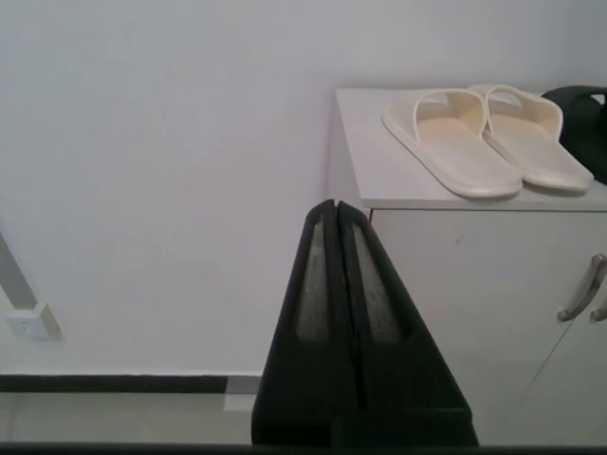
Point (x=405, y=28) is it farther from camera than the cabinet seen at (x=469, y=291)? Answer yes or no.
yes

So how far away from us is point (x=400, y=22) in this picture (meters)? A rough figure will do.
About 0.43 m from the camera.

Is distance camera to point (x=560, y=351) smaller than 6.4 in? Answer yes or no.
no

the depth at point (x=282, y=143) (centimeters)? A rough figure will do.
Depth: 50 cm.

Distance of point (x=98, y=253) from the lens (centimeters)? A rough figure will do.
That's 58 cm.

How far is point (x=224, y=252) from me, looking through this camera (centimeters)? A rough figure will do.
Close to 59 cm.

